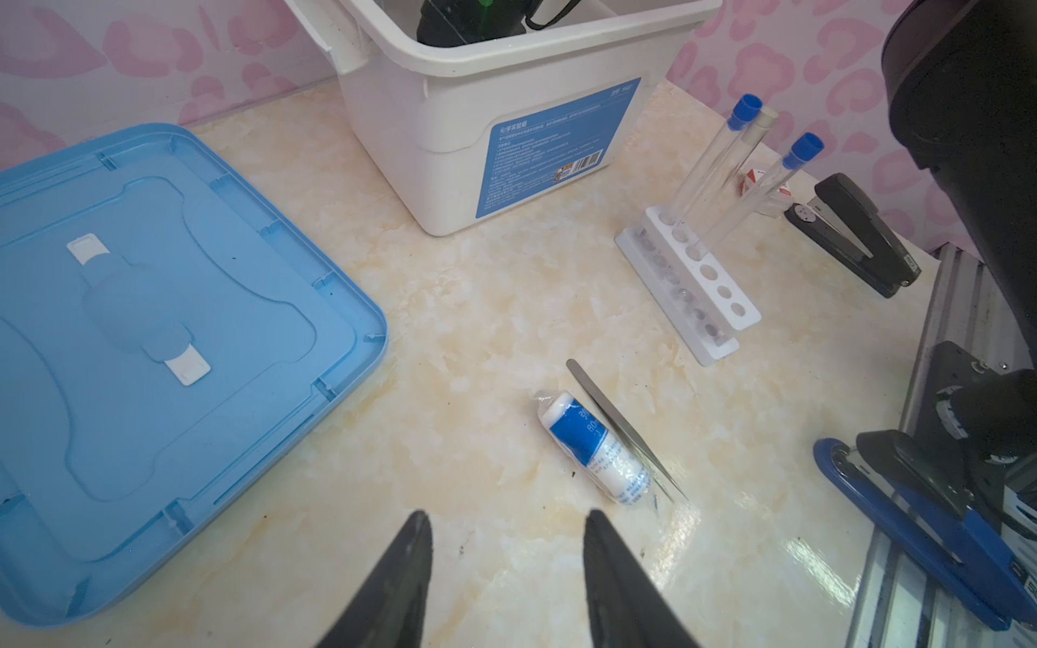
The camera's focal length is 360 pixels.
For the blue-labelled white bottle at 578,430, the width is 1.3 inches.
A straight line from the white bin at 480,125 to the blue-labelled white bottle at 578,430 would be 8.8 inches long.
